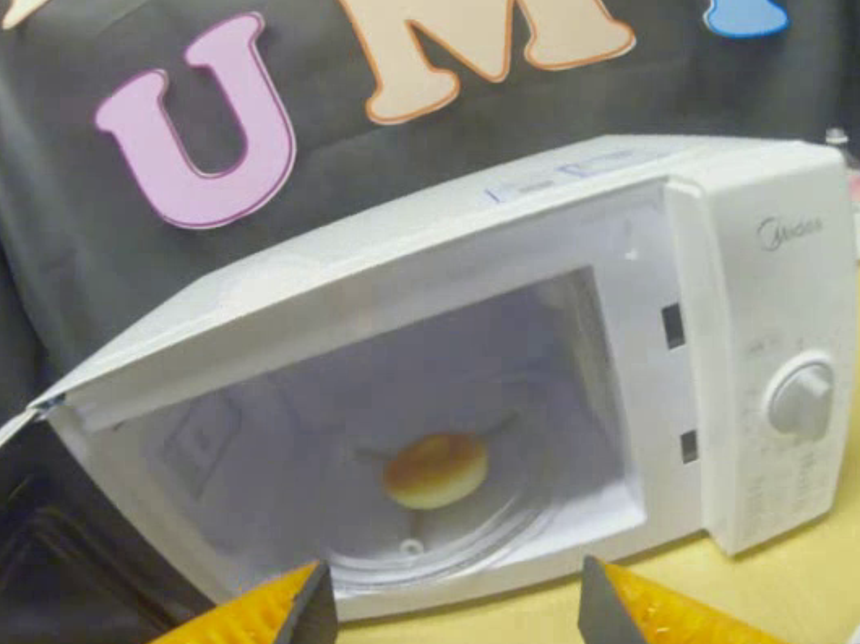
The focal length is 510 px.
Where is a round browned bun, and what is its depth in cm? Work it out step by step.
Location: (438, 467)
Opposite edges: (387, 495), (486, 446)
Apparent span = √((486 − 387)² + (495 − 446)²) = 110 px
Actual span ≈ 8.7 cm
Distance = focal length × actual span / apparent span = 510 × 8.7 / 110 = 40.3 cm
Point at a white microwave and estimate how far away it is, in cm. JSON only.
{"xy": [510, 382], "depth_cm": 47.2}
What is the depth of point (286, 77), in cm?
51.7
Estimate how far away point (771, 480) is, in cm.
22.1
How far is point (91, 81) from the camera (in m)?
0.487
